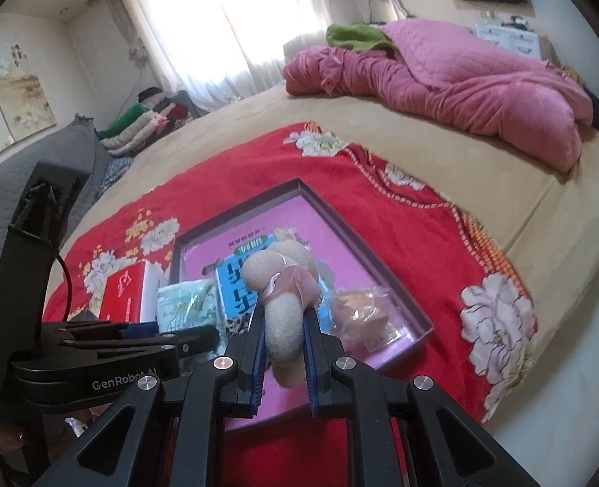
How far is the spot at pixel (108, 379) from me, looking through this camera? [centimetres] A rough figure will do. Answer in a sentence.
The distance from the camera to the spot at pixel (108, 379) is 7 cm.

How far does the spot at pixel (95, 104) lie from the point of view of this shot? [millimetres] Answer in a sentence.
The camera is separated from the spot at pixel (95, 104) by 1696 mm.

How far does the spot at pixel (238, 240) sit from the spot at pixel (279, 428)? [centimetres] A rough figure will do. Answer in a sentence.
The distance separating the spot at pixel (279, 428) and the spot at pixel (238, 240) is roughly 26 cm.

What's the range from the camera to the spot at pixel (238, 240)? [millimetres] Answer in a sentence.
The estimated depth of the spot at pixel (238, 240) from the camera is 361 mm.

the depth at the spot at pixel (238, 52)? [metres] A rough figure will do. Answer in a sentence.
The spot at pixel (238, 52) is at a depth of 2.05 m.

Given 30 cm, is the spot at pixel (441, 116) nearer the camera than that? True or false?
False

